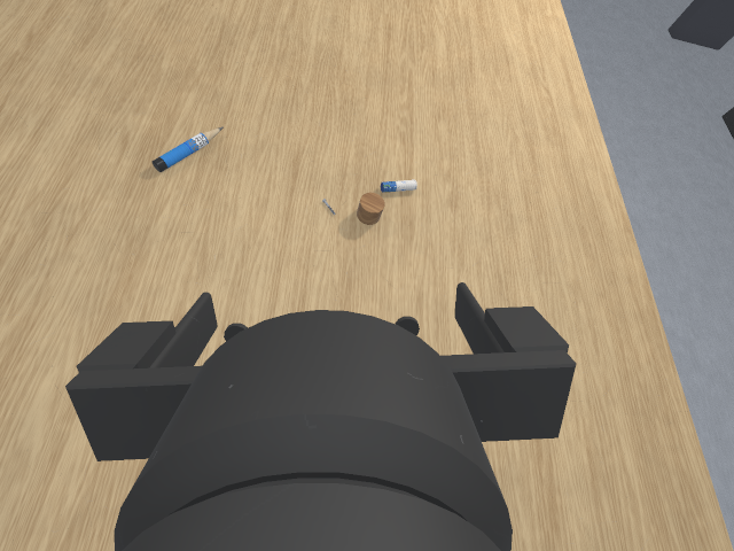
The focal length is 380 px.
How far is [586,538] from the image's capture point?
385 mm

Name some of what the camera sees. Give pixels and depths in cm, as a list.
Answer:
- marker (184, 149): 47.8 cm
- battery (398, 186): 52.2 cm
- cylinder (371, 208): 47.8 cm

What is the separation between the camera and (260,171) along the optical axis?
504mm

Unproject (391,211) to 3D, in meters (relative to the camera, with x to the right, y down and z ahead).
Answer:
(0.034, -0.087, 0.517)

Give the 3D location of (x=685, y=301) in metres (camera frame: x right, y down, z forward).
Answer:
(1.231, 0.100, 1.465)

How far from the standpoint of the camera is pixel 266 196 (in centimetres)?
48.9

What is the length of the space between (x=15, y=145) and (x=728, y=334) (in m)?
2.077

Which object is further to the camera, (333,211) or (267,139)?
(267,139)

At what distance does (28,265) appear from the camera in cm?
39.5

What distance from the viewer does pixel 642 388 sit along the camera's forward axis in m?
0.473

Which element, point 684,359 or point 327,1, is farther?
point 684,359

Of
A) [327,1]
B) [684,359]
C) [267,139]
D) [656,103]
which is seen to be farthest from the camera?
[656,103]

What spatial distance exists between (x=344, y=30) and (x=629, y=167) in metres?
1.659

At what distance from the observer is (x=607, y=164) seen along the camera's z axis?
649 millimetres

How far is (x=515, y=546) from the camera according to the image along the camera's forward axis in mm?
370

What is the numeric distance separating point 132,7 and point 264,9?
0.665 feet

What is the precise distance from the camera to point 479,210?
549mm

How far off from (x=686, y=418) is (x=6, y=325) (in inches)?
29.97
